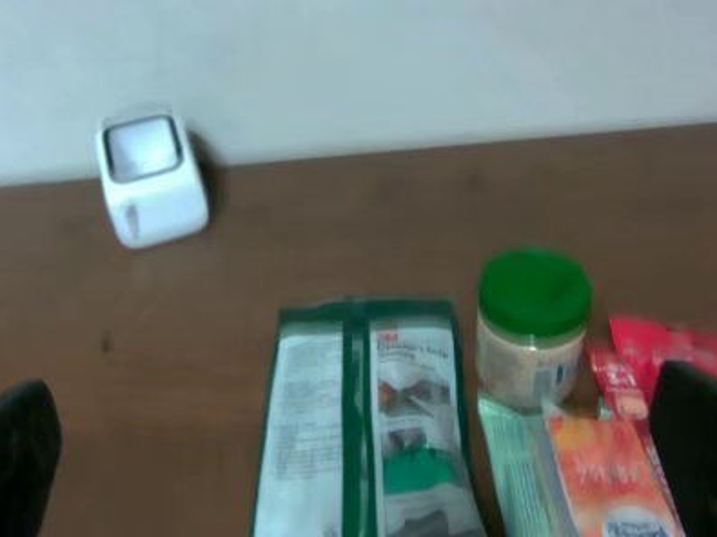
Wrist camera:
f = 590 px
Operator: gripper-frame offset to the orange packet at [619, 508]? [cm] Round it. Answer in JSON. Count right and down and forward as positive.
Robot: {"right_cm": 13, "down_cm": 18, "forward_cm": 12}
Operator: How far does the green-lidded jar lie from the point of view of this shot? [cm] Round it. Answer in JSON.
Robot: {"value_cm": 36}
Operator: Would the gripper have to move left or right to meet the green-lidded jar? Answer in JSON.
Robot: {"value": "right"}
